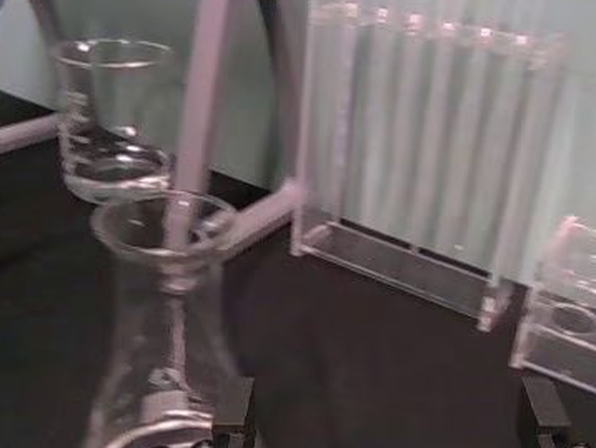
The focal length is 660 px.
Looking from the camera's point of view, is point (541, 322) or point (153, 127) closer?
point (541, 322)

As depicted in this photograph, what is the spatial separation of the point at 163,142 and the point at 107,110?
62 mm

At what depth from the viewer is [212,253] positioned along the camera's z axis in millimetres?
212

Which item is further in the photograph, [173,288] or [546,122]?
[546,122]

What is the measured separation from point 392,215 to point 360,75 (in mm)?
114

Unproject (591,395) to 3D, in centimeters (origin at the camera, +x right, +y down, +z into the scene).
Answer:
(17.0, 9.9, 36.9)

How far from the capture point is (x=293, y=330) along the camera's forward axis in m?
0.412

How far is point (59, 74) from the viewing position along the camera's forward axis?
50.3 centimetres

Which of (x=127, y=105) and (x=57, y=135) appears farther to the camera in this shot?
(x=57, y=135)

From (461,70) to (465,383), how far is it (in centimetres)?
20.8

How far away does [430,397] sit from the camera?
36.5 cm

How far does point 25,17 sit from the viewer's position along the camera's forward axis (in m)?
0.707

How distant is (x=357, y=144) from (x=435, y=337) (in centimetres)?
17.2

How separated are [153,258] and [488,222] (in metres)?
0.323

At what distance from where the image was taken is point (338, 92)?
44.8 cm

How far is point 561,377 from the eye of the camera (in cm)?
37.7

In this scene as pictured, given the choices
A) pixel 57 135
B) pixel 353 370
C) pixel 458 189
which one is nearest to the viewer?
pixel 353 370

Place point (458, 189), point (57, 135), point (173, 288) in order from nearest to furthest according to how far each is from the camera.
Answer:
point (173, 288) → point (458, 189) → point (57, 135)

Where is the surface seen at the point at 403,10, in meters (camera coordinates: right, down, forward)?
(0.066, -0.132, 0.396)

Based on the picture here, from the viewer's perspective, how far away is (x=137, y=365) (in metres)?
0.221

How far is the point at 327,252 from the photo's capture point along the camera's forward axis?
486mm

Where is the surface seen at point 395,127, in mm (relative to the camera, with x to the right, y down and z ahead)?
(73, -73, 485)

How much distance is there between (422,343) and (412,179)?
0.141 meters
